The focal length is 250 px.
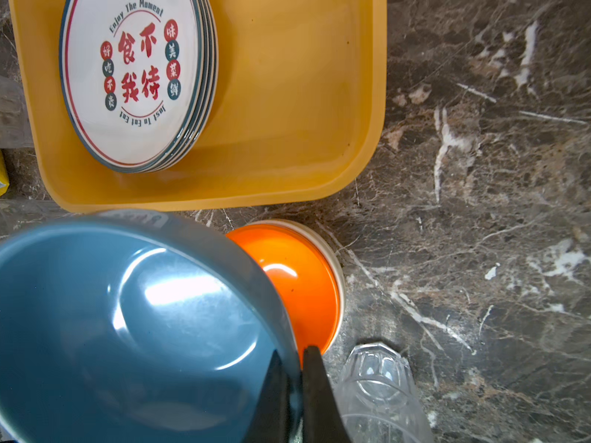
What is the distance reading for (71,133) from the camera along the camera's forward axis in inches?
11.25

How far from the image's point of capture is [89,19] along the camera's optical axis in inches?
10.37

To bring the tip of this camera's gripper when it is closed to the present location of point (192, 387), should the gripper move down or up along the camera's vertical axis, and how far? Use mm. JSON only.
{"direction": "down", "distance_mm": 28}

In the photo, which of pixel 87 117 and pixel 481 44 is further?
pixel 87 117

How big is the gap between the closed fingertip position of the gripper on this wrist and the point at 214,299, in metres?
0.050

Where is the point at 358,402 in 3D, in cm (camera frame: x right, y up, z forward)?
(4.4, -11.8, 17.3)

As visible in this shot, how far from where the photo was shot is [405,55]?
20.0cm

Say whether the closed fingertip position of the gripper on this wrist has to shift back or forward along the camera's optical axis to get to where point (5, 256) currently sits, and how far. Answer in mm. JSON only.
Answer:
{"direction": "back", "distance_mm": 18}

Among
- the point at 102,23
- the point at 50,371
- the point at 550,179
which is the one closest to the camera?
the point at 50,371

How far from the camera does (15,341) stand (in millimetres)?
94

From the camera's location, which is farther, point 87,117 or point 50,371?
point 87,117

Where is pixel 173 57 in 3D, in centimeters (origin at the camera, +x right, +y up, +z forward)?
(-11.7, 14.7, 23.7)

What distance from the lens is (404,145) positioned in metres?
0.209

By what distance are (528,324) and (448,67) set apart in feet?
0.659

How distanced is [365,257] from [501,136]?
13.7 centimetres

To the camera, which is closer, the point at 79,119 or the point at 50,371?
the point at 50,371

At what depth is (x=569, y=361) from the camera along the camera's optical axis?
0.191m

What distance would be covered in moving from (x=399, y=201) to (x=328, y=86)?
0.114 metres

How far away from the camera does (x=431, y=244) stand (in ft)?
0.697

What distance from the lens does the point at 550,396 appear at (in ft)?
0.650

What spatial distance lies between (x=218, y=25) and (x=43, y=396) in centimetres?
28.8

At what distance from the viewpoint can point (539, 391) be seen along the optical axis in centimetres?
20.0

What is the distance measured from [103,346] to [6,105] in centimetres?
34.1

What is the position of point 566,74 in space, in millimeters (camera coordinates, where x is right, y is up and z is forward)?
(188, 96, 169)

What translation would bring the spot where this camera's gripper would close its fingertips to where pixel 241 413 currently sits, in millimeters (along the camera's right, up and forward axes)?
(-24, -34, 21)

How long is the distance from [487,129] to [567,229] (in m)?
0.089

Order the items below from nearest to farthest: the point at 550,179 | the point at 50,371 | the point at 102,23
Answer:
the point at 50,371 < the point at 550,179 < the point at 102,23
